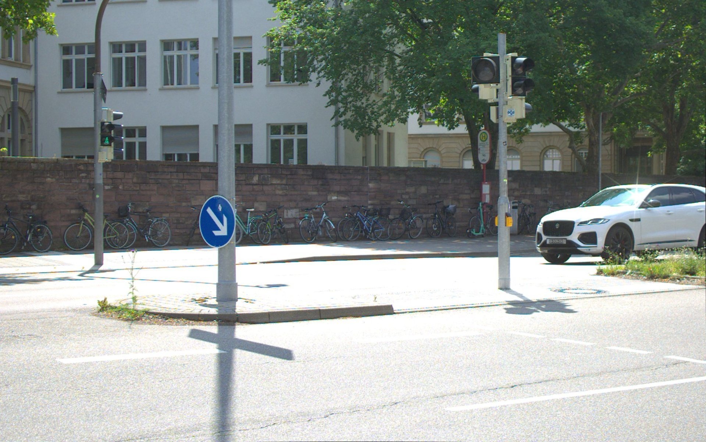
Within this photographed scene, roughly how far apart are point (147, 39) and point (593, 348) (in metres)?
42.1

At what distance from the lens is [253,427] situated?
8.01 m

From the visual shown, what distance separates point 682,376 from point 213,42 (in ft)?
139

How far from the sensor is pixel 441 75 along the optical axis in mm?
39651

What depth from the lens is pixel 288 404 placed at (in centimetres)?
885

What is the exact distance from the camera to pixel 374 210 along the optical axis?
127 ft

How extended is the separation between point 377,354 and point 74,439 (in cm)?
428

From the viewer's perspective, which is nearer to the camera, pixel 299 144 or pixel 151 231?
pixel 151 231

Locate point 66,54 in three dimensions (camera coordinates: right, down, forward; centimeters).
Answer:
(-1194, -676, 5288)

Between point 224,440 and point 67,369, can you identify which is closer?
point 224,440

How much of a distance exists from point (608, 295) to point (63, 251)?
17571 millimetres

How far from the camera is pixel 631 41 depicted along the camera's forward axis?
1542 inches

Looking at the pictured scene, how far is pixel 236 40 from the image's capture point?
50.8m

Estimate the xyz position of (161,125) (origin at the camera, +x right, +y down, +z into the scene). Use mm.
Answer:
(-7747, -3717, 51699)

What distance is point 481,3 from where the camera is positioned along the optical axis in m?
39.0

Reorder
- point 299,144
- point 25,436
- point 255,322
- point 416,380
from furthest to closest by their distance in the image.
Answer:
point 299,144
point 255,322
point 416,380
point 25,436

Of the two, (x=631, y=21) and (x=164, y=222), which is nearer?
(x=164, y=222)

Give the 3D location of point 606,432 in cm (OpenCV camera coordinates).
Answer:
(162, 136, 796)

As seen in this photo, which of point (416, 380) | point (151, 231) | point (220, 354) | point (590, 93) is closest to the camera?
point (416, 380)

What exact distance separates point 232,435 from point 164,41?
148 ft

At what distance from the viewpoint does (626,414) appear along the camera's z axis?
8.66 metres

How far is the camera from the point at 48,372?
1001cm

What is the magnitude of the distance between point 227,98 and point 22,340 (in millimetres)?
39512
